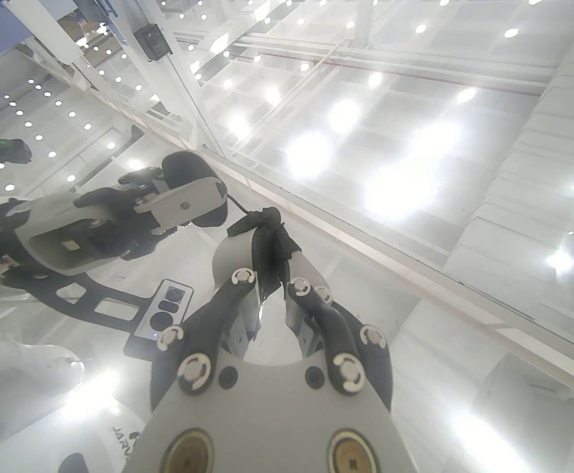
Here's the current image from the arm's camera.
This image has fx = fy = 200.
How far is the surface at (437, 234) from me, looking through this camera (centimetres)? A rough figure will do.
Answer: 379cm
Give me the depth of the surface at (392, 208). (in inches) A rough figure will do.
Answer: 159in
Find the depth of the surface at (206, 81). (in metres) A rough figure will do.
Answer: 6.46m
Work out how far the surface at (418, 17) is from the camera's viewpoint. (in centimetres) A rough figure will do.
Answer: 438cm
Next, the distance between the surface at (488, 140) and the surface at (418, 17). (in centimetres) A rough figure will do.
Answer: 320cm
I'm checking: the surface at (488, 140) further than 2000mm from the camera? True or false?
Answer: true
